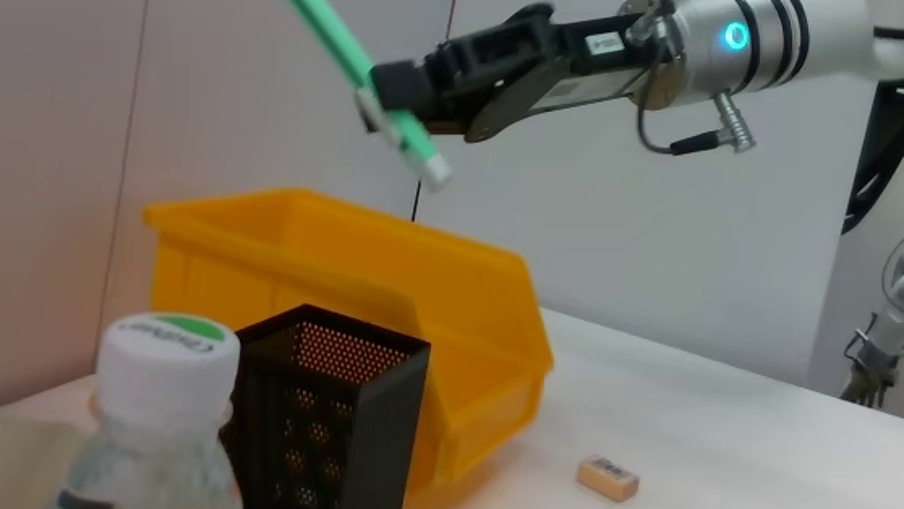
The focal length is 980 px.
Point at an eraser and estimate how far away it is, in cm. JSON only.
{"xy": [600, 474], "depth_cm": 58.9}
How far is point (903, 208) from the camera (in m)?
2.506
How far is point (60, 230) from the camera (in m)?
0.573
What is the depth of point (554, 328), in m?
0.884
